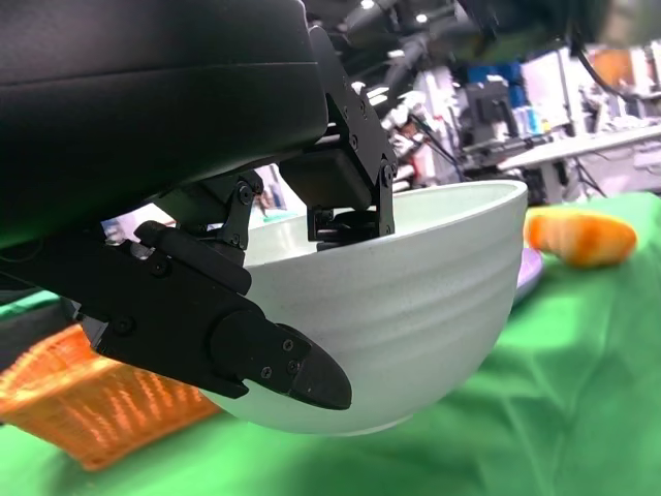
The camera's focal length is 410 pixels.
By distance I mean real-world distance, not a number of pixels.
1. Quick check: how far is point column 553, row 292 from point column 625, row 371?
13 cm
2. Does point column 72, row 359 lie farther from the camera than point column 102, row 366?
yes
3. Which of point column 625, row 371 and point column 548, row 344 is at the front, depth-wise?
point column 625, row 371
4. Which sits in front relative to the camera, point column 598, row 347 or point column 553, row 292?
point column 598, row 347
